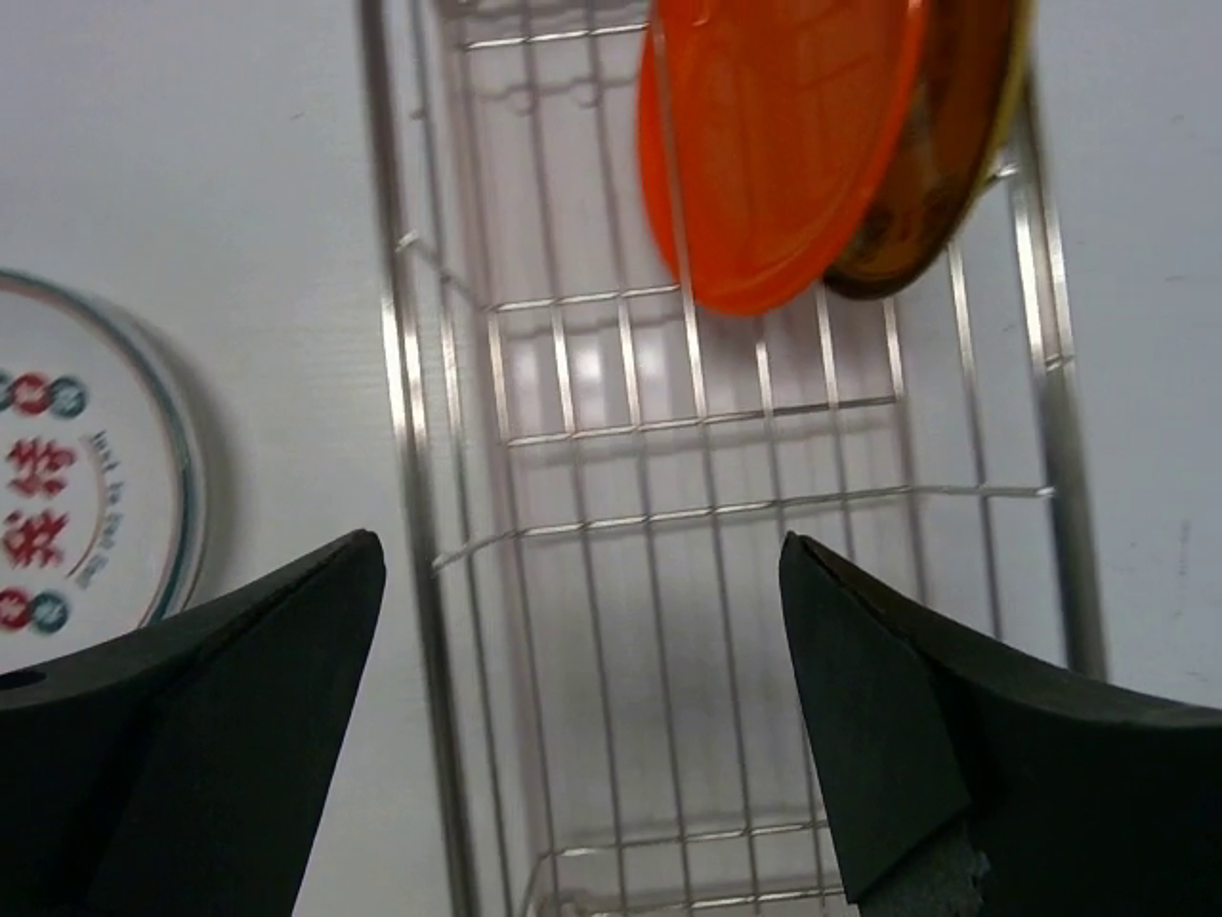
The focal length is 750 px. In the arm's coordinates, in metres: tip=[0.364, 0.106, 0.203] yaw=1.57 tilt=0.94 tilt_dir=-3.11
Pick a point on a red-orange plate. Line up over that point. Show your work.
Red-orange plate: at (783, 134)
Where the gripper would land: (613, 528)
Gap right in the image ≈ 0.057 m
Gap up in the image ≈ 0.126 m
Image right, in the arm's axes = (cos(yaw), sin(yaw)) = (cos(1.57), sin(1.57)) = (0.001, 1.000)
Image up, in the arm's axes = (-sin(yaw), cos(yaw)) = (-1.000, 0.001)
Move = gap right × image right + gap up × image up = 0.057 × (0.001, 1.000) + 0.126 × (-1.000, 0.001) = (-0.126, 0.057) m
New position = tip + move = (0.364, 0.106) + (-0.126, 0.057) = (0.238, 0.163) m
Distance to move = √((-0.126)² + 0.057²) = 0.138 m
Lined up before the move (within 0.02 m)? 0.138 ≥ 0.02, so no
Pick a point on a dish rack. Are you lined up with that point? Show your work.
Dish rack: at (631, 505)
Where the gripper would land: (613, 528)
Gap right in the image ≈ 0.008 m
Gap up in the image ≈ 0.010 m
Image right, in the arm's axes = (cos(yaw), sin(yaw)) = (cos(1.57), sin(1.57)) = (0.001, 1.000)
Image up, in the arm's axes = (-sin(yaw), cos(yaw)) = (-1.000, 0.001)
Move = gap right × image right + gap up × image up = 0.008 × (0.001, 1.000) + 0.010 × (-1.000, 0.001) = (-0.010, 0.008) m
New position = tip + move = (0.364, 0.106) + (-0.010, 0.008) = (0.354, 0.114) m
Distance to move = √((-0.010)² + 0.008²) = 0.013 m
Lined up (within 0.02 m)? 0.013 < 0.02, so yes
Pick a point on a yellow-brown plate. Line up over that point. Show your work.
Yellow-brown plate: at (965, 115)
Where the gripper would land: (613, 528)
Gap right in the image ≈ 0.100 m
Gap up in the image ≈ 0.116 m
Image right, in the arm's axes = (cos(yaw), sin(yaw)) = (cos(1.57), sin(1.57)) = (0.001, 1.000)
Image up, in the arm's axes = (-sin(yaw), cos(yaw)) = (-1.000, 0.001)
Move = gap right × image right + gap up × image up = 0.100 × (0.001, 1.000) + 0.116 × (-1.000, 0.001) = (-0.116, 0.100) m
New position = tip + move = (0.364, 0.106) + (-0.116, 0.100) = (0.248, 0.206) m
Distance to move = √((-0.116)² + 0.100²) = 0.153 m
Lined up before the move (within 0.02 m)? 0.153 ≥ 0.02, so no
